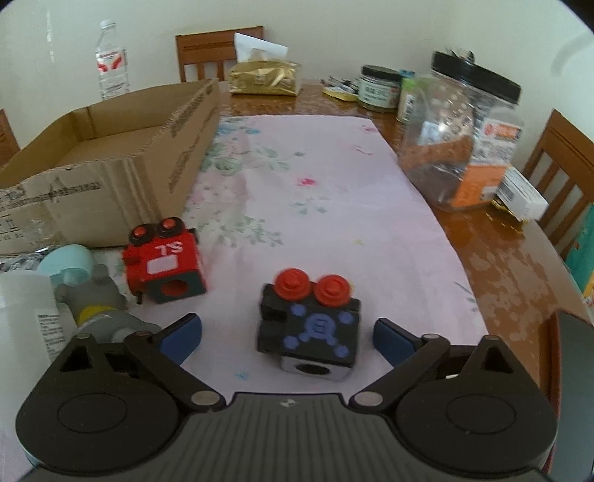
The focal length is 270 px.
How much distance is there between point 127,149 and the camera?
28.5 cm

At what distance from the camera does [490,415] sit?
0.133 ft

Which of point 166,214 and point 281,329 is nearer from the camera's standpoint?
point 281,329

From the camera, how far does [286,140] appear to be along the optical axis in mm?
308

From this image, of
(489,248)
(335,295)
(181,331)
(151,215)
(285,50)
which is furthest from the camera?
(285,50)

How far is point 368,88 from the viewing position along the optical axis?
1.283 ft

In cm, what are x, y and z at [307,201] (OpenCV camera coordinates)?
(1.7, -4.4, 22.8)

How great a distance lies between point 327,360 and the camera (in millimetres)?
113

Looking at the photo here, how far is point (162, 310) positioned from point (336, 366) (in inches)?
4.25

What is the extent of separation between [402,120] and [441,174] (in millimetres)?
218

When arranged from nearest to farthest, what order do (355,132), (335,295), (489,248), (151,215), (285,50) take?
(335,295), (151,215), (489,248), (355,132), (285,50)

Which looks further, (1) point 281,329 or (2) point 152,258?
(2) point 152,258

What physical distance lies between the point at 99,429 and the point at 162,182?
0.526 feet

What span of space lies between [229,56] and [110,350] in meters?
1.253

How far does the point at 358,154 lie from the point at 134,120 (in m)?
0.313

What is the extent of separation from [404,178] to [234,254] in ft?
0.616

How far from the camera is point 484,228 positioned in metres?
0.217

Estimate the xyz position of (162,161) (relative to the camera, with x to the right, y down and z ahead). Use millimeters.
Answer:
(-83, -61, 163)

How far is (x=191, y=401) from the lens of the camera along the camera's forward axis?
54 mm

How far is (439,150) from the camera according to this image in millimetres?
212

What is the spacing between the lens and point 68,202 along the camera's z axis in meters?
0.146

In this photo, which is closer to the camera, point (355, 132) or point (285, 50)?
point (355, 132)

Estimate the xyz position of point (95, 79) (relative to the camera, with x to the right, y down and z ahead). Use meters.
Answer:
(-0.947, -0.868, 0.909)
